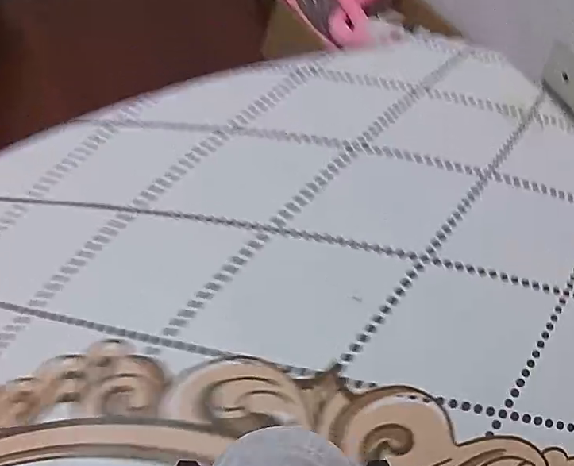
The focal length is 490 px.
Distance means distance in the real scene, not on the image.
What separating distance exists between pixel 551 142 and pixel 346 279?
0.505 feet

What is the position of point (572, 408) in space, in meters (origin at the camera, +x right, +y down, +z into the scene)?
(0.111, 0.061, 0.154)

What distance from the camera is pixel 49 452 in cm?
15.2

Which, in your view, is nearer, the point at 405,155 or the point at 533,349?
the point at 533,349

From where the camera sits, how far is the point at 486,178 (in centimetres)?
22.5

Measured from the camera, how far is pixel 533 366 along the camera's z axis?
0.166 metres

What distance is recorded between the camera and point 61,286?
0.195m

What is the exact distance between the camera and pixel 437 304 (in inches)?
7.21

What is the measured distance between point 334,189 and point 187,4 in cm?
128.3

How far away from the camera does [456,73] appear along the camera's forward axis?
0.920 feet

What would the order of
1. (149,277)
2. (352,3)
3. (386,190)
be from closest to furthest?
(149,277), (386,190), (352,3)

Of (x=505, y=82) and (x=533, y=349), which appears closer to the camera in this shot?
(x=533, y=349)

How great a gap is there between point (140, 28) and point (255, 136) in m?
1.163

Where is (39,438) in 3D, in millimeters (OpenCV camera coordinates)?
(-95, 73, 155)

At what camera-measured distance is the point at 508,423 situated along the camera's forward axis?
15.3 centimetres

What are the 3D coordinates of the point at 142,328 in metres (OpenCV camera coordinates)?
(-0.056, 0.036, 0.181)

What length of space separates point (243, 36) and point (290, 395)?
112.1 cm

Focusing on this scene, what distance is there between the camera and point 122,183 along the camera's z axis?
0.230 m

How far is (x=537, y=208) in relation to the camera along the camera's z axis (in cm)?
21.4

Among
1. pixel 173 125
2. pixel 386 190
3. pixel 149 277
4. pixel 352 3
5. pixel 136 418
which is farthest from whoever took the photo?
pixel 352 3

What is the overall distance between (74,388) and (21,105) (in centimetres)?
111.4

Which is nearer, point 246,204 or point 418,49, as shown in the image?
point 246,204

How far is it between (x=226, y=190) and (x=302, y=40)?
63.6 cm
